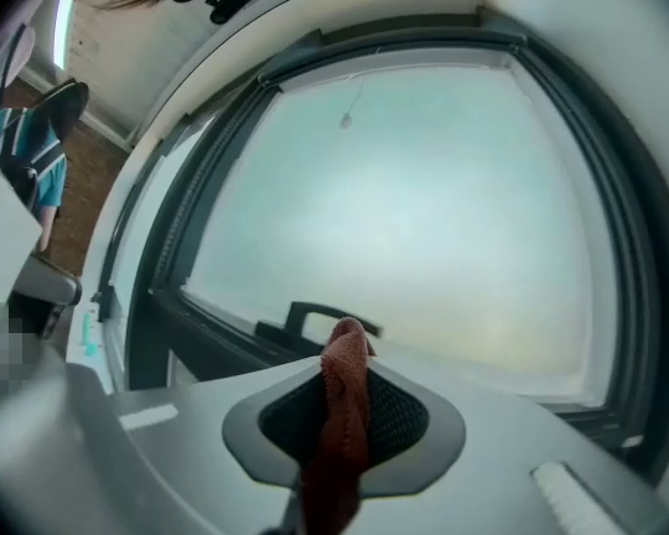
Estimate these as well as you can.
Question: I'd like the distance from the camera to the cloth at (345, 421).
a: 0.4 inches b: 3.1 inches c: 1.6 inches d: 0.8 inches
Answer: b

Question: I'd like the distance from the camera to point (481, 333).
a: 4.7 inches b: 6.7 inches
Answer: b

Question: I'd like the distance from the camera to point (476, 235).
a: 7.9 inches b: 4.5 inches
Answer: a

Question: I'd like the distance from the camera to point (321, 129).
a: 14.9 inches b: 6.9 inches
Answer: a

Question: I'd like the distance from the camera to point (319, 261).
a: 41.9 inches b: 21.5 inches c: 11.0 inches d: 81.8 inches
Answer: c

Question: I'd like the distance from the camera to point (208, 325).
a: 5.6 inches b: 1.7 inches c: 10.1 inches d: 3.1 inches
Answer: c

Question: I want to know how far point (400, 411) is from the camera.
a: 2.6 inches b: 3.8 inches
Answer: a

